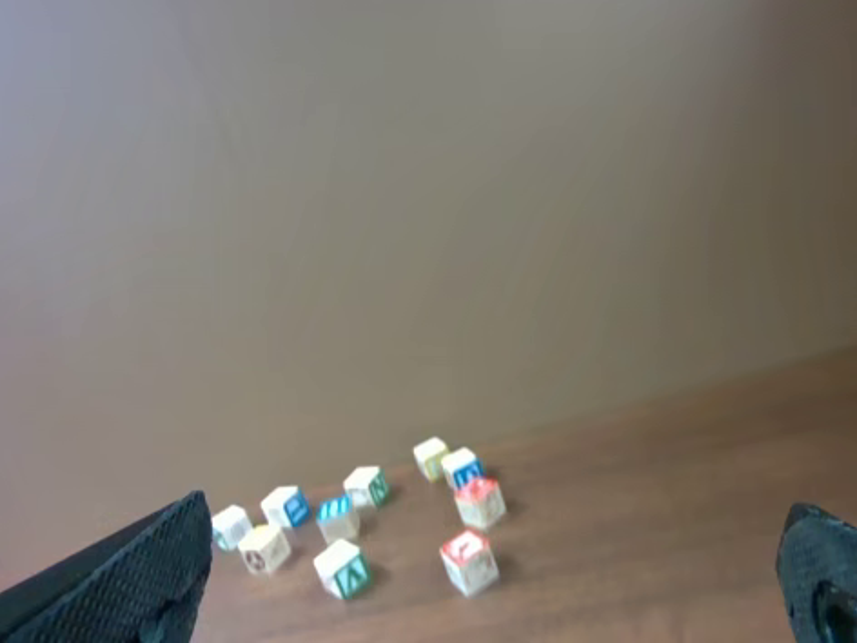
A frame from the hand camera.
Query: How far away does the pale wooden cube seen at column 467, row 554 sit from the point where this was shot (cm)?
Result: 44.0
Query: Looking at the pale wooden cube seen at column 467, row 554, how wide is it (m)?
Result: 0.037
